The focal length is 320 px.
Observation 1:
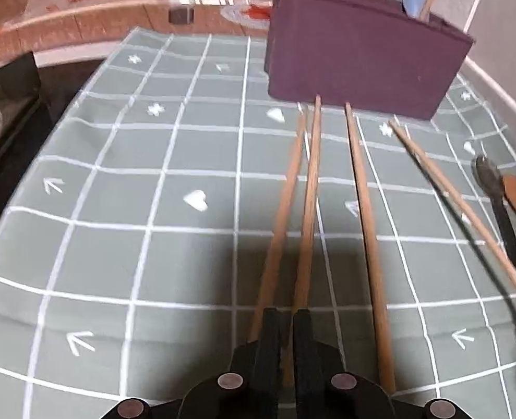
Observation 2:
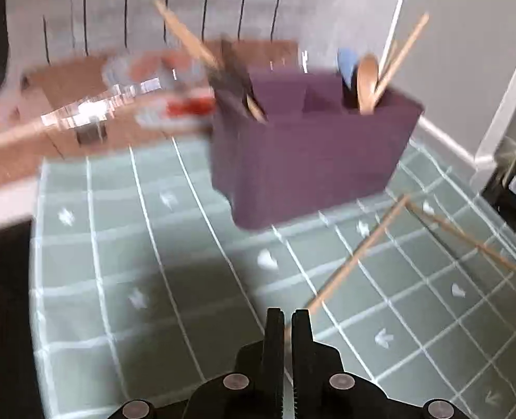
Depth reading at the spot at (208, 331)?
0.198 m
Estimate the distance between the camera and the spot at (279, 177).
0.236 m
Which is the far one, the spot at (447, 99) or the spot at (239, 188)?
the spot at (447, 99)
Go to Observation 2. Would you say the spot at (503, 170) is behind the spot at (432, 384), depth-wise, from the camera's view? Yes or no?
yes
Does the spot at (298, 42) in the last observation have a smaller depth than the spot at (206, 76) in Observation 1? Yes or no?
no
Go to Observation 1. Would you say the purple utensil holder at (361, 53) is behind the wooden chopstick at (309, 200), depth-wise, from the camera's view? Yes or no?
yes
